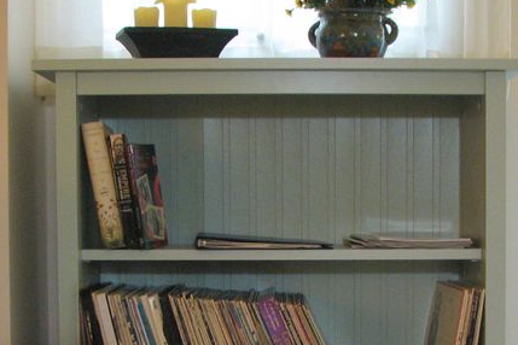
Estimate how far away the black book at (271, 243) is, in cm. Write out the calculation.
Edges: (194, 243), (331, 244)
Real size ≈ 25.3 cm
Apparent size = √((331 - 194)² + (244 - 243)²) = 137 px
Focal length ≈ 840 px
Depth = focal length × real size / apparent size = 840 × 25.3 / 137 = 155.1 cm
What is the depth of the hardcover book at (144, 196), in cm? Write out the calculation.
Edges: (139, 143), (156, 248)
Real size ≈ 19.7 cm
Apparent size = √((156 - 139)² + (248 - 143)²) = 106 px
Depth = focal length × real size / apparent size = 840 × 19.7 / 106 = 156.1 cm
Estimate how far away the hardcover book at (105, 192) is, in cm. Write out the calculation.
Edges: (93, 121), (112, 248)
Real size ≈ 23.5 cm
Apparent size = √((112 - 93)² + (248 - 121)²) = 128 px
Depth = focal length × real size / apparent size = 840 × 23.5 / 128 = 154.2 cm
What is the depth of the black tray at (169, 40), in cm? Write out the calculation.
Edges: (116, 39), (234, 39)
Real size ≈ 21.9 cm
Apparent size = 234 - 116 = 118 px
Depth = focal length × real size / apparent size = 840 × 21.9 / 118 = 155.9 cm
